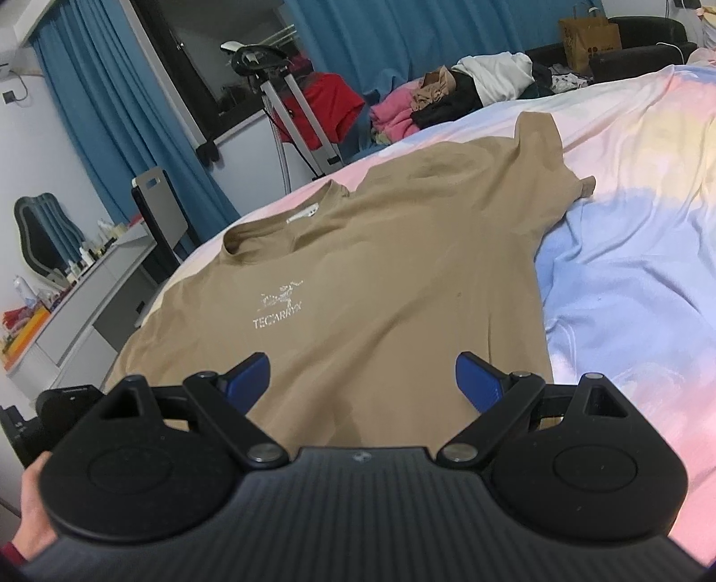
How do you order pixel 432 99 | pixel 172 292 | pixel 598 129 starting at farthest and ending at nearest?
pixel 432 99 → pixel 172 292 → pixel 598 129

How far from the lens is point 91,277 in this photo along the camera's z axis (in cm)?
101.4

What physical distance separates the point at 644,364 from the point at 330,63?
1.54 meters

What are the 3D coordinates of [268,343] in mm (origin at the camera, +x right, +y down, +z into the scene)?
(-93, 63, 311)

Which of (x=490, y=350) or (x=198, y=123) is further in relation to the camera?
(x=198, y=123)

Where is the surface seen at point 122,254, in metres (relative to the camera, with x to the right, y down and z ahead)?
(-1.089, -0.108, 1.218)

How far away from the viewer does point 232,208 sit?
1.69m

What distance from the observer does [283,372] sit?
263mm

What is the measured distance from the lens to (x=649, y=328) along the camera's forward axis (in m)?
0.15

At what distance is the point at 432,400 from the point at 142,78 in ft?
6.21

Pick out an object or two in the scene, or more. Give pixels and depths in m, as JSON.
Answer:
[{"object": "pastel bed sheet", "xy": [627, 278], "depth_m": 0.186}]

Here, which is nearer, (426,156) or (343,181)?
(426,156)

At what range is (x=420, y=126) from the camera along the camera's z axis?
1126 mm

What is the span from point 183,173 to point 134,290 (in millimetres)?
747

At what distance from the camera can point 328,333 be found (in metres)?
0.28

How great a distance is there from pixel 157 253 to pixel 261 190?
0.75 m

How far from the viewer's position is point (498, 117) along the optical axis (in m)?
0.48

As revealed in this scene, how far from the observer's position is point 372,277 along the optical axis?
31.4 centimetres
